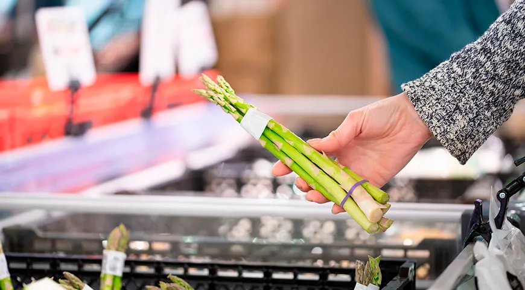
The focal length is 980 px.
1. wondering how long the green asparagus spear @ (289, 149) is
Along its longest axis, the green asparagus spear @ (289, 149) measures 8.4 inches.
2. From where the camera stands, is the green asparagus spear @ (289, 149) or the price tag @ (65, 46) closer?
Out of the green asparagus spear @ (289, 149) and the price tag @ (65, 46), closest to the camera is the green asparagus spear.
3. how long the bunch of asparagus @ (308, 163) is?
In the real world, the longest dimension of the bunch of asparagus @ (308, 163) is about 8.8 inches.
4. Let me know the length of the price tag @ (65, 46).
The estimated length of the price tag @ (65, 46) is 5.3 inches.
